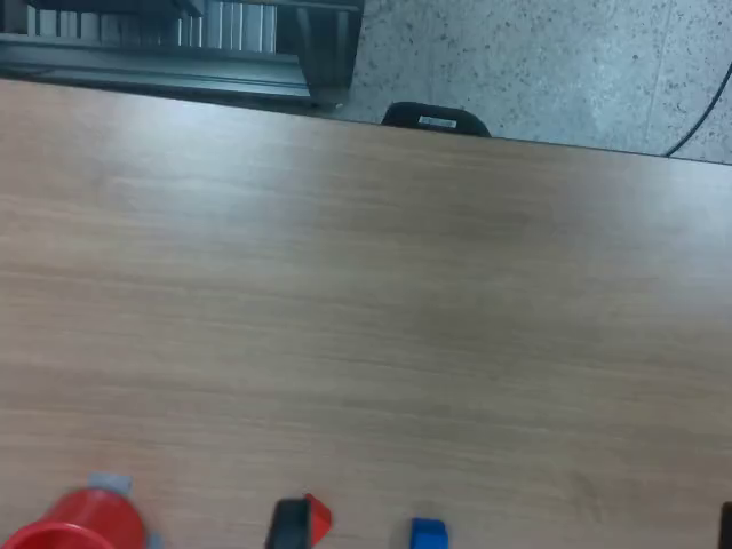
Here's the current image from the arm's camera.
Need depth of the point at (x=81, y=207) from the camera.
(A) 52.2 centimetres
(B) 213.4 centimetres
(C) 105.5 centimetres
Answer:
(A)
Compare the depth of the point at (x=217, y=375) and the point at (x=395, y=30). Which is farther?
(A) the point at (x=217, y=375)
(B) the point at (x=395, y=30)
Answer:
(B)
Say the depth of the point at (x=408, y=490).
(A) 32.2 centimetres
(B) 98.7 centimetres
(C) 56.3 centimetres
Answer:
(C)
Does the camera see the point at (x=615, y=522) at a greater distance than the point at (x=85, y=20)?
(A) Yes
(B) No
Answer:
(B)
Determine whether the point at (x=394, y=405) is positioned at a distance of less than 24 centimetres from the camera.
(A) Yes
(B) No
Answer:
(B)
